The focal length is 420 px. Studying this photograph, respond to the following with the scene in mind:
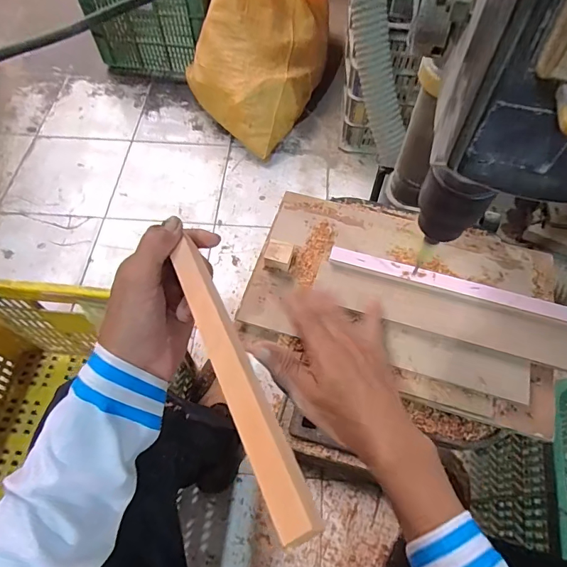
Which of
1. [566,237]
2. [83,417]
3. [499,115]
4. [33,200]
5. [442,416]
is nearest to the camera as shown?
[499,115]

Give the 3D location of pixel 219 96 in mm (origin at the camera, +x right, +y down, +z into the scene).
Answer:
(-178, -521, 1162)

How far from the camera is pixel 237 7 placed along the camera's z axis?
3.592 ft

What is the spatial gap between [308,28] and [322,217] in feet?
3.171

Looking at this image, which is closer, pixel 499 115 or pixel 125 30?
pixel 499 115

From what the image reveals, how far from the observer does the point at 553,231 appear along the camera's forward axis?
3.261ft

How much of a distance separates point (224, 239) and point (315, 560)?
717 mm

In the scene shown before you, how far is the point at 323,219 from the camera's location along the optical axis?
48.7 centimetres

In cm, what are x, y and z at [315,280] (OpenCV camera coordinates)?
(3.5, -0.3, 44.3)

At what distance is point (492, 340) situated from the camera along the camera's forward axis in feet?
1.349

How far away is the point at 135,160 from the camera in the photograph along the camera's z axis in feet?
3.897

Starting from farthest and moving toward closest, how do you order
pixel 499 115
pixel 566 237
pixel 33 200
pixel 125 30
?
1. pixel 125 30
2. pixel 33 200
3. pixel 566 237
4. pixel 499 115

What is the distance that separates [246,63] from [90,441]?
1.085 metres

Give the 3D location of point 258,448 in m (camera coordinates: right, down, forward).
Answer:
(-0.012, 0.086, 0.218)

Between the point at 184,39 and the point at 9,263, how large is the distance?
2.696 feet

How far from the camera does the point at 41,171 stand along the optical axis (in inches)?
45.94

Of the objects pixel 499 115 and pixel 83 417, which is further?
pixel 83 417

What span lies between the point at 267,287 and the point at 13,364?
73.0cm

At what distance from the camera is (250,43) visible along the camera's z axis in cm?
111.5

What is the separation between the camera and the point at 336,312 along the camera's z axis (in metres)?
0.406

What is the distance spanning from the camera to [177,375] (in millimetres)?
411

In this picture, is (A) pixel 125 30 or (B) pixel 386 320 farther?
(A) pixel 125 30

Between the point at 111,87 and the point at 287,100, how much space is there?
0.606 m
